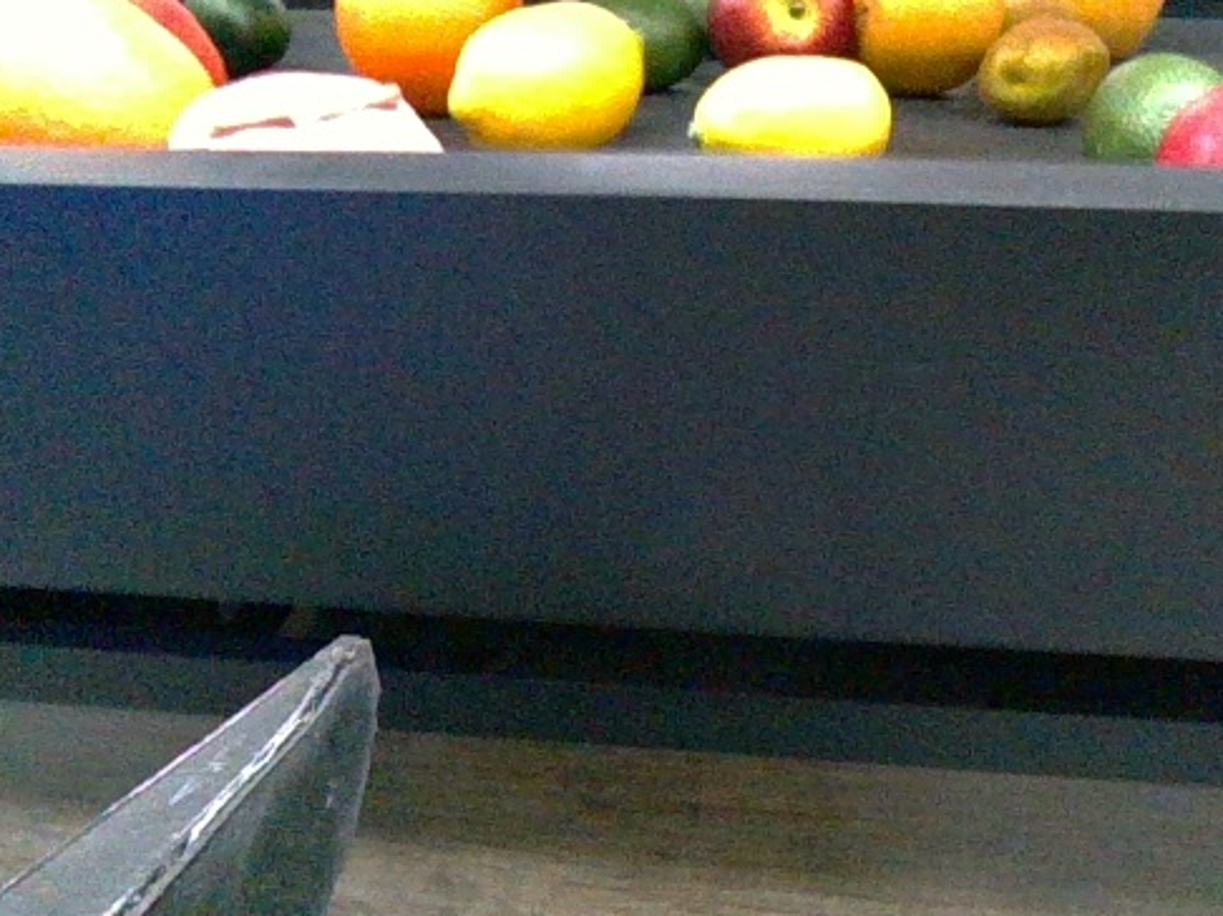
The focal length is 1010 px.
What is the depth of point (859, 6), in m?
0.534
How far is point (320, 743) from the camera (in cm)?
8.7
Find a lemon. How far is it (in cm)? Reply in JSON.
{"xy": [791, 104], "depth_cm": 40.3}
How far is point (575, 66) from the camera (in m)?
0.429
